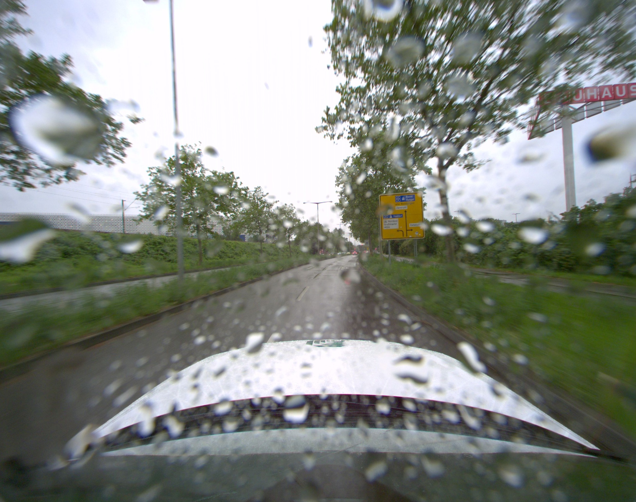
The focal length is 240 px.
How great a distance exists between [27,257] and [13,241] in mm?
2727

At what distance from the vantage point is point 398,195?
16.2 meters

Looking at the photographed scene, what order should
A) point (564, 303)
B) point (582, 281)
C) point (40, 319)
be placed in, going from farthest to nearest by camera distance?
point (582, 281)
point (564, 303)
point (40, 319)

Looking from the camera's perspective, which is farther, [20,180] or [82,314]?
[20,180]

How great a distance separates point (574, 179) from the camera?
102ft

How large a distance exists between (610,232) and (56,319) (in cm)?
1692

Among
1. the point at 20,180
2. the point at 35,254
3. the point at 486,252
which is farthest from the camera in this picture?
the point at 35,254

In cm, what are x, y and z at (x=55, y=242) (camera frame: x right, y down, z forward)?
(-3156, -87, 2814)

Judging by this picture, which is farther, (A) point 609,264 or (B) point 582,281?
(A) point 609,264

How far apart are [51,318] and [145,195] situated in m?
23.0

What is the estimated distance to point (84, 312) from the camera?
4.37m

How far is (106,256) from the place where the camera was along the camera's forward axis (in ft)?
100

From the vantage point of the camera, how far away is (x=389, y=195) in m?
16.3

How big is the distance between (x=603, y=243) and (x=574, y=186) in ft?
103

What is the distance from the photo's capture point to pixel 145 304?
5472 mm

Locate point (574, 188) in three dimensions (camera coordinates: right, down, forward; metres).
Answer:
(33.02, -7.86, 31.19)

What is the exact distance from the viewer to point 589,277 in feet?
30.7

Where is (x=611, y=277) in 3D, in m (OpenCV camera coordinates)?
(10.91, 1.02, 8.97)

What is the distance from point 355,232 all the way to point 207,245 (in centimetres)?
4498

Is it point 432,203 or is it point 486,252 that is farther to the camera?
point 486,252

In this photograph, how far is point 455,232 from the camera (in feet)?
72.4

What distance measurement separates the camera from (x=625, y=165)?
14164mm

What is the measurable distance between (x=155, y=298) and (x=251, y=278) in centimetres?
589
